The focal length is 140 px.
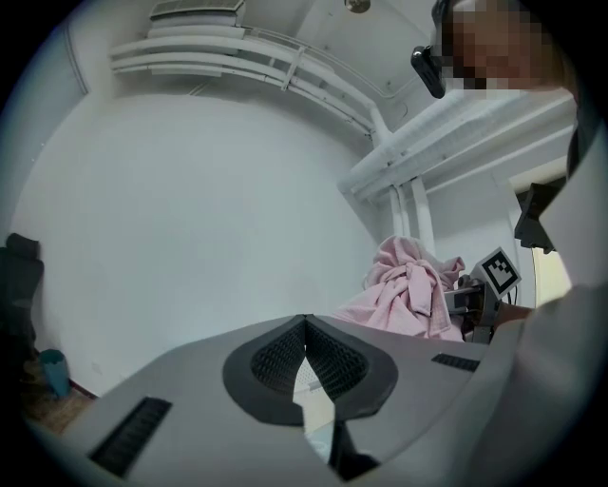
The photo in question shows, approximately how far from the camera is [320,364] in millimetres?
78

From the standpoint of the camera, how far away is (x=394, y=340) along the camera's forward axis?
0.06 meters

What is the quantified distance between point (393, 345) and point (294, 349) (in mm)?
62

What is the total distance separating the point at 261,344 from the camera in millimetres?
61

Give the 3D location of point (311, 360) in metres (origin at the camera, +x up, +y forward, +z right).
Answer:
(-0.086, 0.088, 0.005)

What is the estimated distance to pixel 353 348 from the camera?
0.191 feet

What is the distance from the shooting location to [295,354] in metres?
0.09

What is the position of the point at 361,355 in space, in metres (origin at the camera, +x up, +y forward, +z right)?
(-0.051, 0.054, 0.026)

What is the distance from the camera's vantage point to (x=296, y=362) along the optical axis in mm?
87

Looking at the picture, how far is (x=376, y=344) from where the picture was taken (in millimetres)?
61

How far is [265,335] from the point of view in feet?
0.23

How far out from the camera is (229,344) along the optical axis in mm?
60

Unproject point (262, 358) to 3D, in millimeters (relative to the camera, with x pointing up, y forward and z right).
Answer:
(-56, 58, -21)
